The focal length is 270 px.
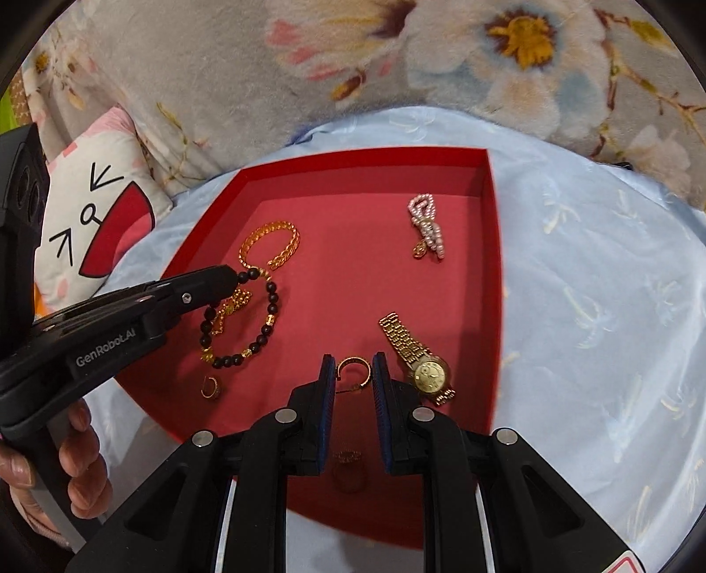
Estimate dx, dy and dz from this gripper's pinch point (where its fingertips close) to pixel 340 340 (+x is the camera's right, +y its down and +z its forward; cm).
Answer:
(-1.0, -0.8, 4.4)

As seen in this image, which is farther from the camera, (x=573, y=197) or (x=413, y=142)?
(x=413, y=142)

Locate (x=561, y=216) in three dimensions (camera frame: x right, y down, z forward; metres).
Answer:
(0.166, -0.064, 0.166)

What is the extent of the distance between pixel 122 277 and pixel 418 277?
445 mm

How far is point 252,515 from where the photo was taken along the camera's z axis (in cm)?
4.1

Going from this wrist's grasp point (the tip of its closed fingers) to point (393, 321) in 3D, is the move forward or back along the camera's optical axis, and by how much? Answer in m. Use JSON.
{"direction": "forward", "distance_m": 0.038}

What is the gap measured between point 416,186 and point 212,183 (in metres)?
0.331

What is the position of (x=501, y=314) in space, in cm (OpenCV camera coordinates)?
(6.2, 0.8, 10.4)

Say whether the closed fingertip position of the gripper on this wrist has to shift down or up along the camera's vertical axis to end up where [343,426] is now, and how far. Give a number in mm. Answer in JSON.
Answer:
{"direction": "down", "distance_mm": 37}

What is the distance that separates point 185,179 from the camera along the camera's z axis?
1.408 feet

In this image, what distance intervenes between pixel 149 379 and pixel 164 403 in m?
0.024

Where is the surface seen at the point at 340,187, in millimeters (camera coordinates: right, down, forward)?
(-13, -103, 246)

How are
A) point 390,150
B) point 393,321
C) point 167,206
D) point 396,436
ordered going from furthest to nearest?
point 167,206 → point 390,150 → point 393,321 → point 396,436

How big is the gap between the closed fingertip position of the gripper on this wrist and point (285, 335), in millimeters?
75

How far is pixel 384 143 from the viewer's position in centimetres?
24.8

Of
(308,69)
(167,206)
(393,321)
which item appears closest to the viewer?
(393,321)

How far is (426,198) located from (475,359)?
5.23 inches

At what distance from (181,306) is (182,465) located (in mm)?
82

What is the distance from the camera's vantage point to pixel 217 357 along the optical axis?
0.187 m

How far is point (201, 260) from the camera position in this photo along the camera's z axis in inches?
8.92

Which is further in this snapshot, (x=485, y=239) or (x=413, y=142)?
(x=413, y=142)

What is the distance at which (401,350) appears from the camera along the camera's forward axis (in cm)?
15.4

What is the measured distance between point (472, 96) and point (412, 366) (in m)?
0.268

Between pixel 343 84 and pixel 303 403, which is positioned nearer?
pixel 303 403

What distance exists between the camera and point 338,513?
0.111 metres

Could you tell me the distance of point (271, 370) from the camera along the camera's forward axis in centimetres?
17.3

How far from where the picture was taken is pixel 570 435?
102 mm
